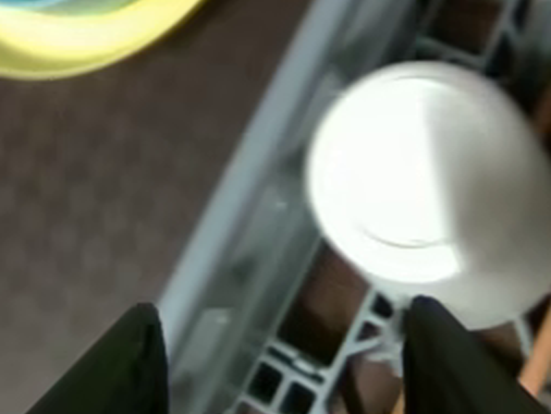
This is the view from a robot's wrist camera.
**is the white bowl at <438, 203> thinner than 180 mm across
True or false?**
true

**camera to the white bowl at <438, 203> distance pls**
170 mm.

